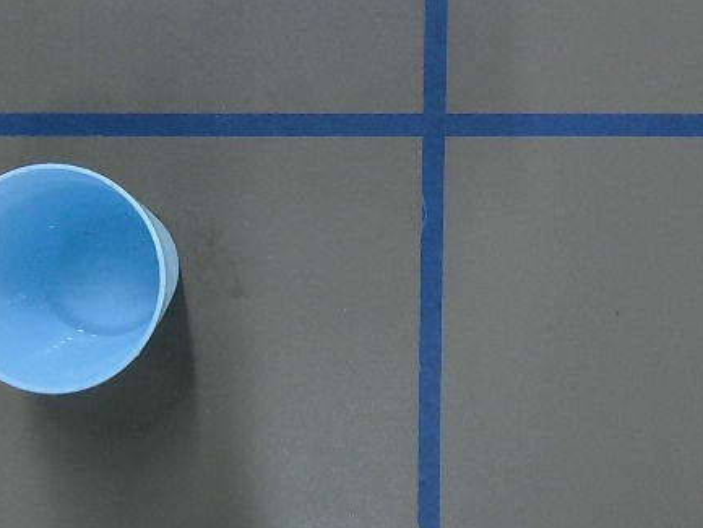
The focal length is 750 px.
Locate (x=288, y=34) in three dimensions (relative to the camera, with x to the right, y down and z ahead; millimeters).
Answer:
(-28, -100, 326)

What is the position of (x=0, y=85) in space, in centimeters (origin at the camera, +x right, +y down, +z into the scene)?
(-15.5, -7.9, 32.1)

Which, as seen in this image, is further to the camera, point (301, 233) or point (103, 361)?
point (301, 233)

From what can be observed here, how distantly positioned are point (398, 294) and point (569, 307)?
0.076 m

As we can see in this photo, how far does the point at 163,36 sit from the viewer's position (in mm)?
323

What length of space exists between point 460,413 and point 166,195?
164 mm

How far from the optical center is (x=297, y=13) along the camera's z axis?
12.81 inches

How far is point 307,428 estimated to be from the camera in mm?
339

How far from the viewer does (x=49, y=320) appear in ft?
1.001

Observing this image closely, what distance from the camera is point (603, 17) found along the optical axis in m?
0.332

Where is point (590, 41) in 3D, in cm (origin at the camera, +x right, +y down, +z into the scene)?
(10.4, -9.7, 33.3)

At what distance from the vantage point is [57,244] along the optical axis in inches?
12.27

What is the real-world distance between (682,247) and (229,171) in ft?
0.669

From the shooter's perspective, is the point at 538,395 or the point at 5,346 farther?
the point at 538,395

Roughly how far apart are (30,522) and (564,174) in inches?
11.31

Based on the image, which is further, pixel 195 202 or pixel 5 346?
pixel 195 202

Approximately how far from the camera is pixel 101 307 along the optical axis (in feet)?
1.063

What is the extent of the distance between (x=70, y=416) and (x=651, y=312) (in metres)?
0.265

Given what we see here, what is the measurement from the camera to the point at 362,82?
0.329 m

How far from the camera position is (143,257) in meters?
0.324

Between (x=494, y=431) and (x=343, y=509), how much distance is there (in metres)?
0.077
